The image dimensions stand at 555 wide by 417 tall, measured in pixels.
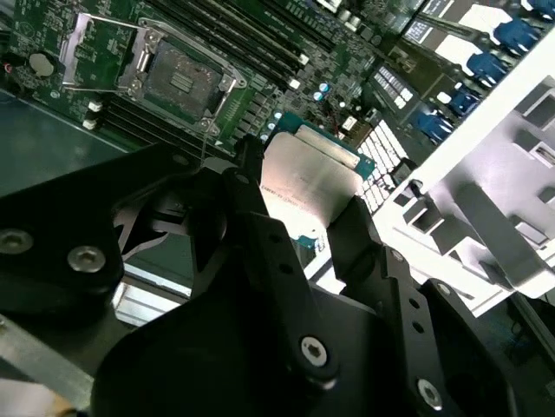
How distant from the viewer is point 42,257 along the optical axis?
2.40 inches

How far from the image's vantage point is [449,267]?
18.83 inches

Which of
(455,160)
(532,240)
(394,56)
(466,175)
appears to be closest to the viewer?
(455,160)

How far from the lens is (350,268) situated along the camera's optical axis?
0.438ft

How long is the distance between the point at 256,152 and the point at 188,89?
21.6 cm

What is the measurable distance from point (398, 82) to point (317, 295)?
0.711 feet

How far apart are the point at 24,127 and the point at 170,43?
0.15m

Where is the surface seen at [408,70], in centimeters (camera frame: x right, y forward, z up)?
(9.4, 24.4, 9.6)

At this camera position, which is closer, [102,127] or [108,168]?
[108,168]

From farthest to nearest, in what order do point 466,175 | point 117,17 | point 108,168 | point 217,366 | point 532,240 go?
point 532,240, point 466,175, point 117,17, point 108,168, point 217,366

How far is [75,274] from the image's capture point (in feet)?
0.20

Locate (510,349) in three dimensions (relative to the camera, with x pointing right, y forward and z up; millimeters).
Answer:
(1345, 1951, -826)

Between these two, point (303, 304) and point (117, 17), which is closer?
point (303, 304)

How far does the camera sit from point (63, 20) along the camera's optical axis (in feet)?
0.95

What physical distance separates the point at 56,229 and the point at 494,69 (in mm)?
222

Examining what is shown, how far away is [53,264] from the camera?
61 millimetres

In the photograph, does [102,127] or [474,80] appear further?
[102,127]

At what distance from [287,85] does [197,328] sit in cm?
27.8

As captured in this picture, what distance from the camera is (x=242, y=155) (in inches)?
5.35

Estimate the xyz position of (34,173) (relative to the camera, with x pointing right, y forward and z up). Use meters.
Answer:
(-0.191, 0.268, 0.026)

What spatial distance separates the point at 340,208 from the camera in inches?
6.06

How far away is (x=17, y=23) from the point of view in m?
0.29

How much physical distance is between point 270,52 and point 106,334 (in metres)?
0.28
